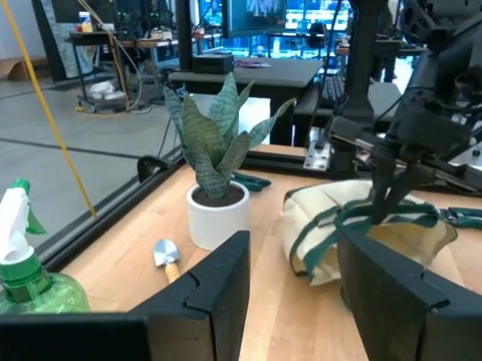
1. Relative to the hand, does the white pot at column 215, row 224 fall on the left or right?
Left
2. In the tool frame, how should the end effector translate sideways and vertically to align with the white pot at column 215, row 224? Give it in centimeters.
Left 7.7 centimeters; down 15.7 centimeters
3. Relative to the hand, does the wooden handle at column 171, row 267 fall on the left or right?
Left
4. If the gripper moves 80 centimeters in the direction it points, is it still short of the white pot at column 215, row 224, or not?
Nope
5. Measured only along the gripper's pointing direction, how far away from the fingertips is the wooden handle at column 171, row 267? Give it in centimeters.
27.2 centimeters
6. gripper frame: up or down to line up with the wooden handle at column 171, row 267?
Down
